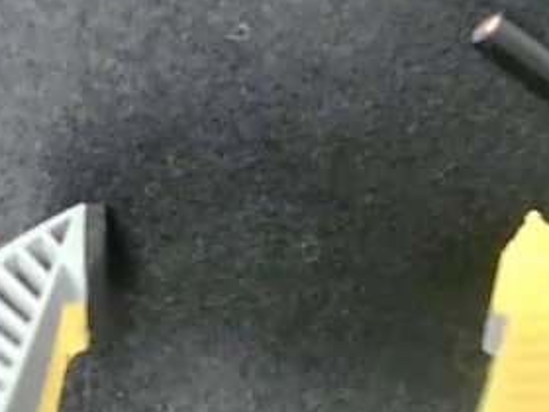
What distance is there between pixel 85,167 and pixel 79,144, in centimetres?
0.3
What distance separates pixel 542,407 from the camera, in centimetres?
9.3
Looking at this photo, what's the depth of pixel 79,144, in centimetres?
11.1
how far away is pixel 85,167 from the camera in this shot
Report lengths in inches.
4.4
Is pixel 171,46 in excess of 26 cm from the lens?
no
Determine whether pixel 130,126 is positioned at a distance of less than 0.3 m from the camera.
yes
